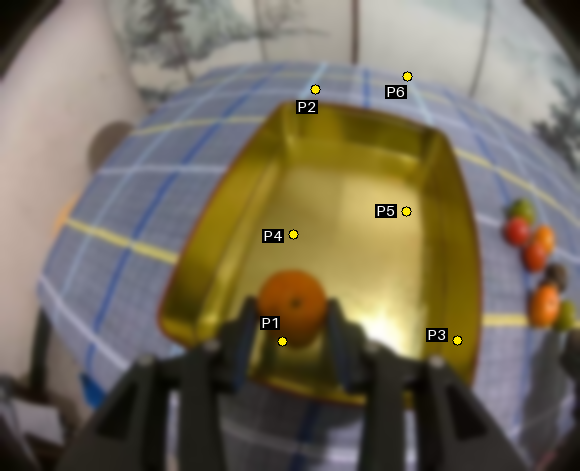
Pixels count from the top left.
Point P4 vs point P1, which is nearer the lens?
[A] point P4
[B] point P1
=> [B]
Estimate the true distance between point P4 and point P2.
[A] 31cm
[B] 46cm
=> [A]
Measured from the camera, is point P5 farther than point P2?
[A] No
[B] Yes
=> [A]
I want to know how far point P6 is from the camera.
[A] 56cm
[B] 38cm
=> [B]
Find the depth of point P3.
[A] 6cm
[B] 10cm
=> [B]
